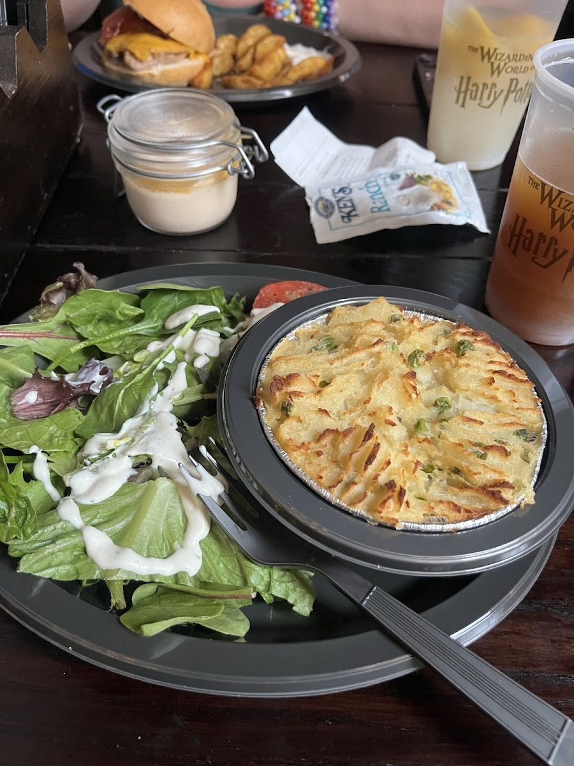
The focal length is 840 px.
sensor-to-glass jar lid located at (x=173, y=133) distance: 55.2 centimeters
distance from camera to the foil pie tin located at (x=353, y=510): 37.9 centimeters
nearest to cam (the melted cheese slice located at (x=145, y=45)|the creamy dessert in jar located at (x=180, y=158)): The creamy dessert in jar
